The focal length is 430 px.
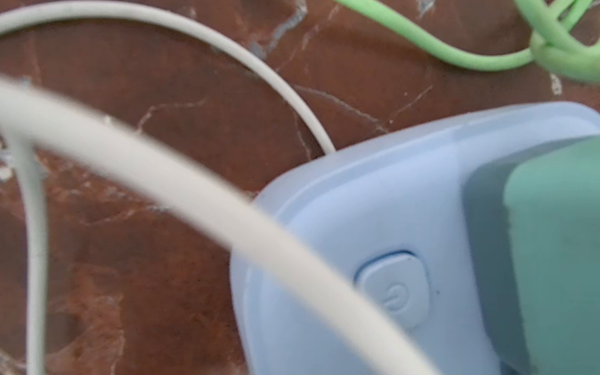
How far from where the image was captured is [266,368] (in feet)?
0.260

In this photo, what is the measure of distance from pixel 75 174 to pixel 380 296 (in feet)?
0.237

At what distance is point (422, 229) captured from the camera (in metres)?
0.083

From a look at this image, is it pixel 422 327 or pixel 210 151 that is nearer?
pixel 422 327

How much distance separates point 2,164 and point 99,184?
0.019 metres

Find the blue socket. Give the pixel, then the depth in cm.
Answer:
(317, 372), 8.1 cm

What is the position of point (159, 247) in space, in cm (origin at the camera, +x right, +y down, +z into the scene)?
(-3.3, 1.4, 10.6)

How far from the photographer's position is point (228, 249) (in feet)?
0.360

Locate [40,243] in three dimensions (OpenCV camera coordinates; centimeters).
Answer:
(-5.8, 1.2, 10.0)

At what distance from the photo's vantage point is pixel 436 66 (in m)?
0.120

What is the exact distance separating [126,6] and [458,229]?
84 mm

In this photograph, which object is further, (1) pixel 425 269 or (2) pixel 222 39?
(2) pixel 222 39

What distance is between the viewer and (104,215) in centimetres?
10.3

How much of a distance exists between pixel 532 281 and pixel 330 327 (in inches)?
1.46

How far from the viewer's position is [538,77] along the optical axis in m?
0.127

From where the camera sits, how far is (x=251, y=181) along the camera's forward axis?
0.110 m

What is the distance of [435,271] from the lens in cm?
8.4
